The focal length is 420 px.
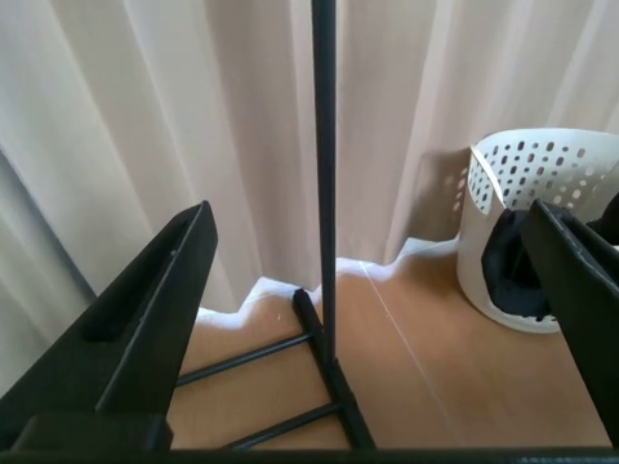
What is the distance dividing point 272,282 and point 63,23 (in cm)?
65.2

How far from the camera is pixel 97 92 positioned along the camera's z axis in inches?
23.23

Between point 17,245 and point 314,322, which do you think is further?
point 314,322

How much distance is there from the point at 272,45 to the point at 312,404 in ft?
2.115

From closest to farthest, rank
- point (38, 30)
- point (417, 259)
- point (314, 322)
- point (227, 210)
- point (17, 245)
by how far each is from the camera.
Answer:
point (38, 30) → point (17, 245) → point (227, 210) → point (314, 322) → point (417, 259)

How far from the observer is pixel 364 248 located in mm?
1009

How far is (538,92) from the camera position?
2.789ft

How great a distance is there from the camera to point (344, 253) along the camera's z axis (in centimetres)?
103.9

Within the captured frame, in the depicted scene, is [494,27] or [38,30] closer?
[38,30]

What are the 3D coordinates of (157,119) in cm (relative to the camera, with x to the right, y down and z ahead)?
(-20.5, -15.4, 59.2)

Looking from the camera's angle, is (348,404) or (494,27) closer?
(494,27)

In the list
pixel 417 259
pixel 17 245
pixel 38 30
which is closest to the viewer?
pixel 38 30

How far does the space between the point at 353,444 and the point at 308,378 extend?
0.163 meters

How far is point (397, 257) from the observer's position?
43.26 inches

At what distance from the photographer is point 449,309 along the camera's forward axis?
0.974 meters

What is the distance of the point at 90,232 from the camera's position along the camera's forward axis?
2.237 feet

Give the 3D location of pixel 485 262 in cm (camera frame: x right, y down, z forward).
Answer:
(30.6, 5.2, 71.5)

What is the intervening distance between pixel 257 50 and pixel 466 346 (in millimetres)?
721

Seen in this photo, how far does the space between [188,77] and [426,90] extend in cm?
39.0

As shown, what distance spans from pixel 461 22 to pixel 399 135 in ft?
0.698

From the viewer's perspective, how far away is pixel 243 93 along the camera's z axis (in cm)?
66.3

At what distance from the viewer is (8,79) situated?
1.670 ft

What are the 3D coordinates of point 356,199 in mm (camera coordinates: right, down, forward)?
(102, -72, 911)
